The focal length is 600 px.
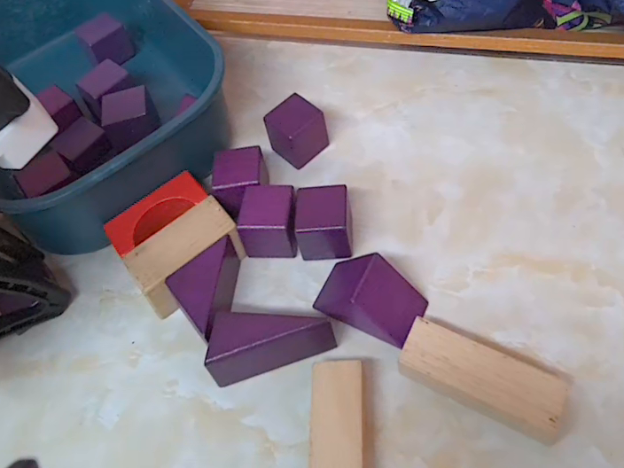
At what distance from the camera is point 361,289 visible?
0.306 meters

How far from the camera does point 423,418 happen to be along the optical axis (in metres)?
0.294

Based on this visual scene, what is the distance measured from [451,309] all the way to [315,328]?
76mm

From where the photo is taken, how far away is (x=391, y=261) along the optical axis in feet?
1.126

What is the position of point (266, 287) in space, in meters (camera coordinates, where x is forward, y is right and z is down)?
(0.346, -0.025, 0.026)

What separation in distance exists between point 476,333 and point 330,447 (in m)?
0.093

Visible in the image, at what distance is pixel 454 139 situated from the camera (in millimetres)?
386

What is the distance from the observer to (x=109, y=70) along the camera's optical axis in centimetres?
42.9

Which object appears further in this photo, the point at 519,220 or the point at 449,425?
the point at 519,220

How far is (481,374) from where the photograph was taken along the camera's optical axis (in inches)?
11.22

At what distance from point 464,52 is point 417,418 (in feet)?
0.843

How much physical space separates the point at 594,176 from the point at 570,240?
48 mm

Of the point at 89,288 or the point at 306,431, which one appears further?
the point at 89,288

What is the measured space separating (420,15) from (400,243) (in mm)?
152

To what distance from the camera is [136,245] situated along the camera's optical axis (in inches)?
13.62

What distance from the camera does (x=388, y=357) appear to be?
31.3 centimetres

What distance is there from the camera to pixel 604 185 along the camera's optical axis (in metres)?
0.348

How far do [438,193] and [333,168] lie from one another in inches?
2.74

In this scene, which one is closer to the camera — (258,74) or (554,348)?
(554,348)

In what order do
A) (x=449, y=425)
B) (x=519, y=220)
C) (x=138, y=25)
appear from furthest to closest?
(x=138, y=25), (x=519, y=220), (x=449, y=425)

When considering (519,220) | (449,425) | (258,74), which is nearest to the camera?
(449,425)

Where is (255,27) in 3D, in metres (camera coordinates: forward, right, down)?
(0.452, -0.043, -0.153)

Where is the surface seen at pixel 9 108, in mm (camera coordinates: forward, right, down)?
(249, -126, -50)
